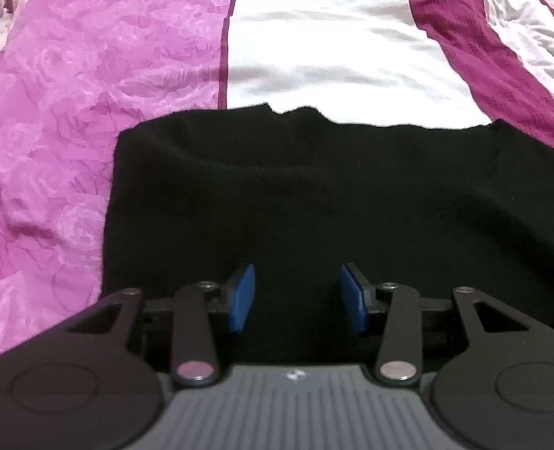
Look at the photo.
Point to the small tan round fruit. I'd need a view that shows the small tan round fruit, and this one doesn't.
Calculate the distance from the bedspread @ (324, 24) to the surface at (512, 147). Just about 295 mm.
